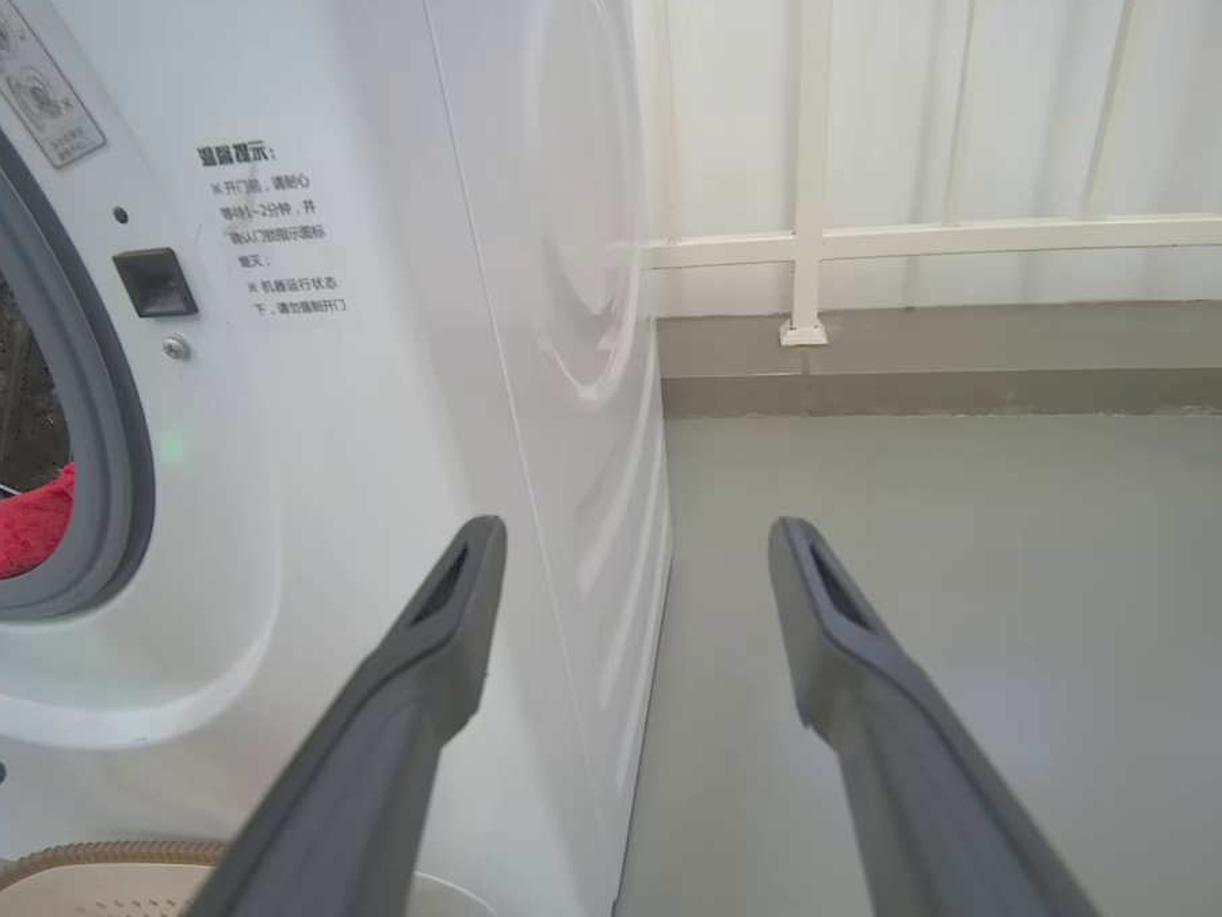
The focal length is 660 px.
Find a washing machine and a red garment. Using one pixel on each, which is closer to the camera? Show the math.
Washing machine: pixel (198, 190), depth ≈ 17.8 cm
Red garment: pixel (29, 526), depth ≈ 32.4 cm
Compare the depths: 17.8 < 32.4
Answer: washing machine
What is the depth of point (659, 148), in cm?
107.1
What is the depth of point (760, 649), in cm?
67.9
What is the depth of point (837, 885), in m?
0.482
